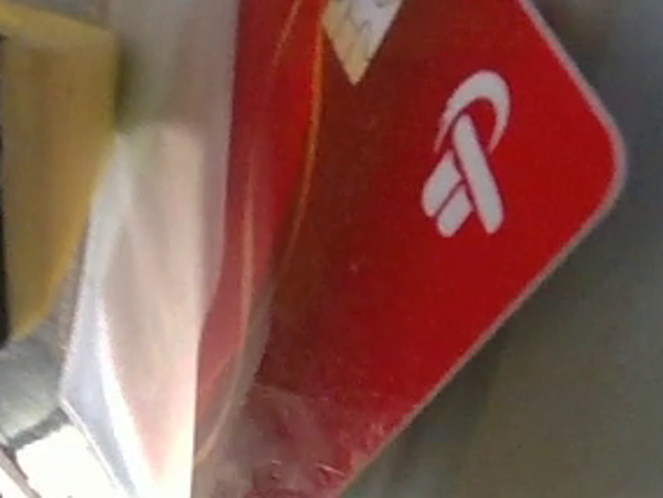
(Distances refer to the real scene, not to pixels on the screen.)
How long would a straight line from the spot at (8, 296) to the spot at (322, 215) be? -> I'd say 3.7 centimeters.
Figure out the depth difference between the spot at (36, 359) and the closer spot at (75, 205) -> It's 7.7 centimeters farther away.
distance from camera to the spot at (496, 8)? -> Around 6.9 centimeters.
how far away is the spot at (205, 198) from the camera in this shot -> Somewhere near 10.7 centimeters.
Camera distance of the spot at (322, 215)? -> The spot at (322, 215) sits about 8.8 centimeters away.
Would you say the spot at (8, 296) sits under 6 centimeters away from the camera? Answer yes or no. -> no
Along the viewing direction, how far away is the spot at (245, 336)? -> I'd say 10.1 centimeters.
